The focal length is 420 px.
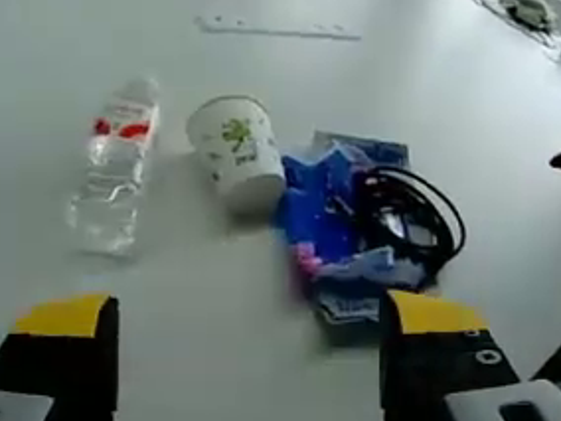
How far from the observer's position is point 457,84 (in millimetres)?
657

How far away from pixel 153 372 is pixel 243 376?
5.5 centimetres

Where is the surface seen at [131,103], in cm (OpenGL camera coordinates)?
(-11.7, 8.1, -30.5)

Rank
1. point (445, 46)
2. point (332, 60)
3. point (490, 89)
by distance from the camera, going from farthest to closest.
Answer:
1. point (445, 46)
2. point (490, 89)
3. point (332, 60)

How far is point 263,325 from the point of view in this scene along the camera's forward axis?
0.906 feet

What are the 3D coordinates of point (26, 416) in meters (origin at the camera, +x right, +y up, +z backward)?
(-0.044, -0.041, -0.060)

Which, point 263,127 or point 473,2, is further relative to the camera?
point 473,2

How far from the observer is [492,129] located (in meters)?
0.578

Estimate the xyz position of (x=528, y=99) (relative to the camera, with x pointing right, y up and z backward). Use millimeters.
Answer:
(519, 199, -735)

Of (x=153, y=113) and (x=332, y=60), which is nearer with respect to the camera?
(x=153, y=113)

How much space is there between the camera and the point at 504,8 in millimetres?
1461

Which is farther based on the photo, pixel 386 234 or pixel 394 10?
pixel 394 10

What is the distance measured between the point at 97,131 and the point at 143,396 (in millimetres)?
188

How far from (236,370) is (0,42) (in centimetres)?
44.5

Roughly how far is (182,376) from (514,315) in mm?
289

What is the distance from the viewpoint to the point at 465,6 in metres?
1.182

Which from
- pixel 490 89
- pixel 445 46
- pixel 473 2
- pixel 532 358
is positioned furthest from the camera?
pixel 473 2

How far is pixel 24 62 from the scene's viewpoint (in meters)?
0.379

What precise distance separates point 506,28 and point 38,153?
1.421 metres

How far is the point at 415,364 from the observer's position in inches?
2.87

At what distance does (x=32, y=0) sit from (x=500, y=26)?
1.327m

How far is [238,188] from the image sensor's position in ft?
1.003

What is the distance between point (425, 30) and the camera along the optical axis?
829 mm
